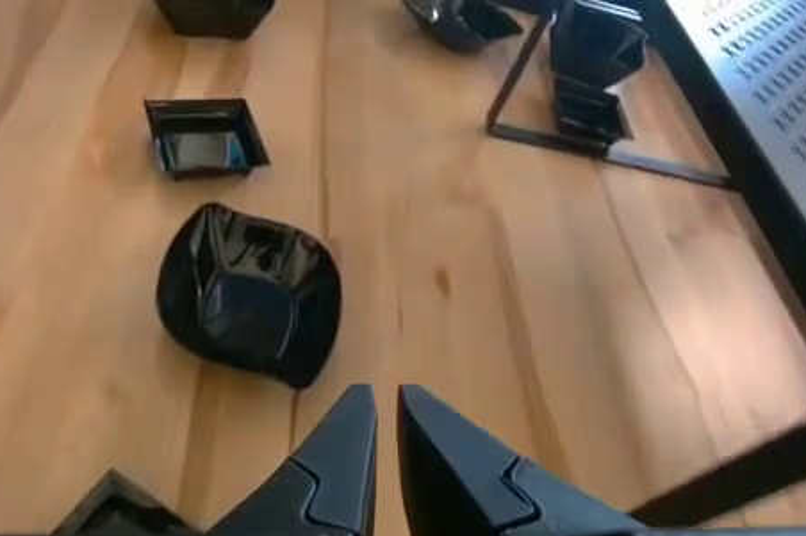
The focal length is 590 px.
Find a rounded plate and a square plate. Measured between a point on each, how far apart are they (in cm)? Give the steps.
Rounded plate: pixel (250, 292), depth ≈ 28.4 cm
Square plate: pixel (204, 138), depth ≈ 34.3 cm
Gap in the image plane ≈ 10.1 cm
Depth gap = 34.3 - 28.4 = 5.9 cm
Straight-line distance = √(gap in the image plane² + depth gap²) = √(10.1² + 5.9²) = 11.7 cm
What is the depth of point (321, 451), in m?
0.08
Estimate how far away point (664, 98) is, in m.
0.53
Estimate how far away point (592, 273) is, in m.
0.37
